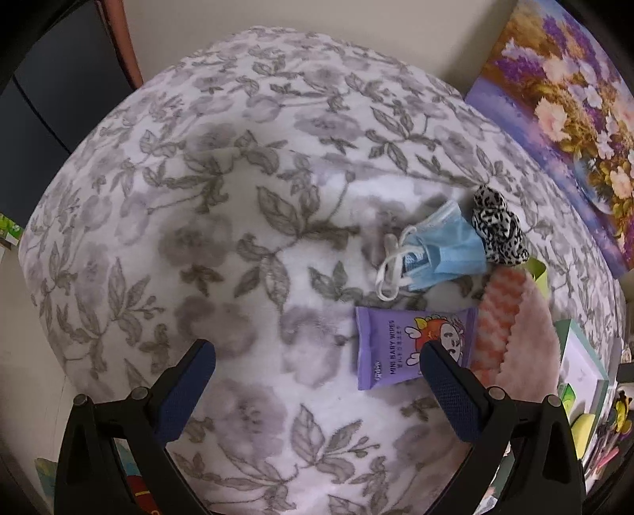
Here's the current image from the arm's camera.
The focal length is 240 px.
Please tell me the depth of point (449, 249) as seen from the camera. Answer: 168 mm
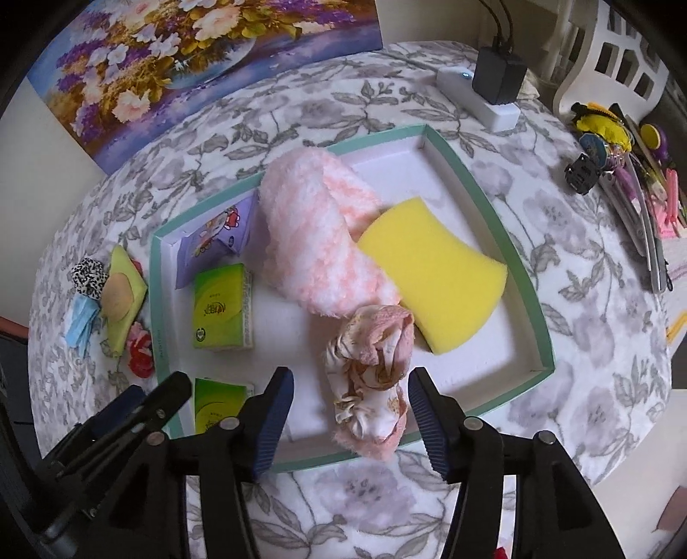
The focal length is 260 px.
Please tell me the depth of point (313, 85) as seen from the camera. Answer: 273 mm
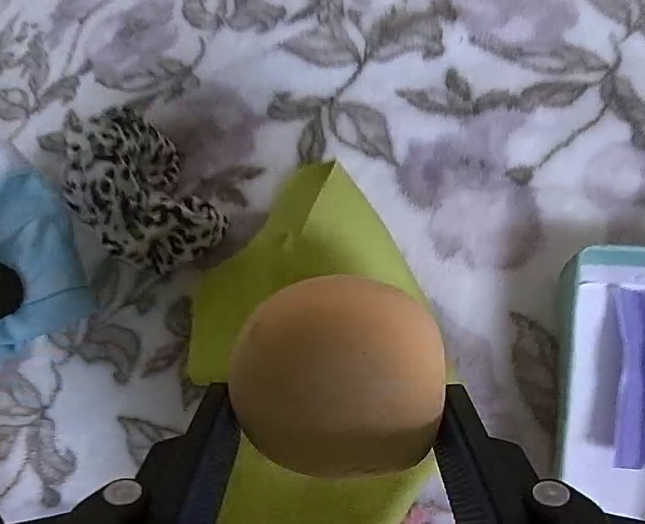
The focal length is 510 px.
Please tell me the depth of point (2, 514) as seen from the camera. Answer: 190 mm
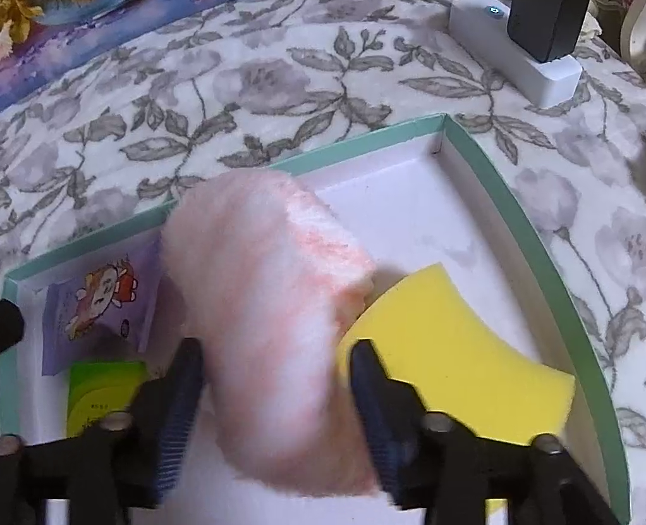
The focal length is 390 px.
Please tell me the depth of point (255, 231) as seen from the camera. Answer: 141 mm
